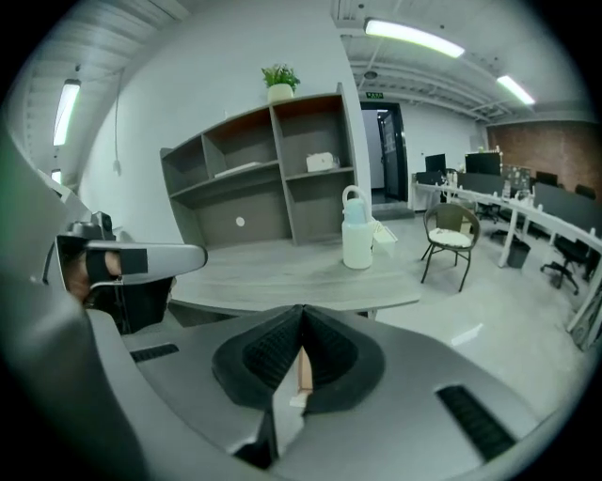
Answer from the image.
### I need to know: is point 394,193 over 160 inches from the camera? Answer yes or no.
No

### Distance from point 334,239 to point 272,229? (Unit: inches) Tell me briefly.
approx 11.7 inches

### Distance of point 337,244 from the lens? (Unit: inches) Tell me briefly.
Depth: 20.3 inches.

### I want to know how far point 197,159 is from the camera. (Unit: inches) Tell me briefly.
22.3 inches or so.

